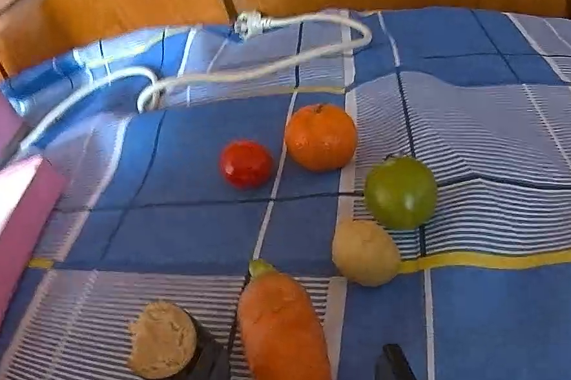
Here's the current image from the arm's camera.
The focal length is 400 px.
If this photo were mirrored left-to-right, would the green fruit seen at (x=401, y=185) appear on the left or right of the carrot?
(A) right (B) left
B
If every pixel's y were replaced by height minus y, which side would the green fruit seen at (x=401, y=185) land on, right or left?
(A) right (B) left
A
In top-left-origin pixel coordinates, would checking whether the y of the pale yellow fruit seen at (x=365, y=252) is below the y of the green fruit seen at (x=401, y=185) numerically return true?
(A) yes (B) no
B
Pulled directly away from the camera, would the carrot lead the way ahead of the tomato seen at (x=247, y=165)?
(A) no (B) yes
A
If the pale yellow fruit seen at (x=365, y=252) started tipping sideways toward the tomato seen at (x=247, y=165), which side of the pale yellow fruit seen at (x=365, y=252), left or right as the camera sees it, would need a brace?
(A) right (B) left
B
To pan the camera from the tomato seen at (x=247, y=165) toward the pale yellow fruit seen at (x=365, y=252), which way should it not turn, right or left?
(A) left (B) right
A
